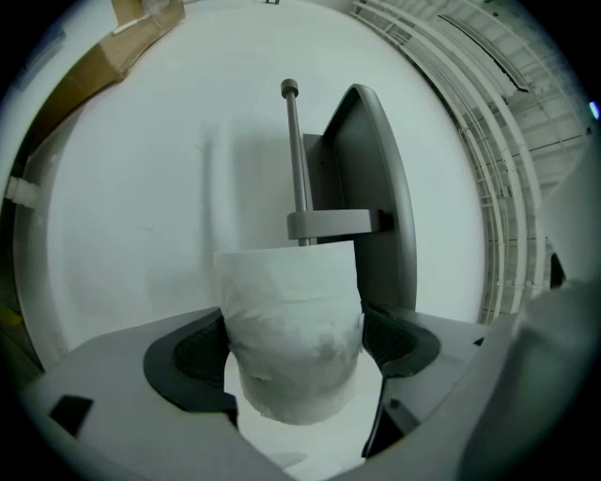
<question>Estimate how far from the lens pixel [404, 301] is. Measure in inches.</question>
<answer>4.0 inches</answer>
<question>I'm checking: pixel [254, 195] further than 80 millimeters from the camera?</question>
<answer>Yes</answer>
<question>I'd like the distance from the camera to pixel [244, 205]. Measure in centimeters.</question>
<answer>14.9 centimeters</answer>
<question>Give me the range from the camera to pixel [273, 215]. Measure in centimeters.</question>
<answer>15.7 centimeters</answer>
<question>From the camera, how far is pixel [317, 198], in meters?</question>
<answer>0.148 meters</answer>
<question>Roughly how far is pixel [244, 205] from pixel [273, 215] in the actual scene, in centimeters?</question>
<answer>3.4 centimeters</answer>
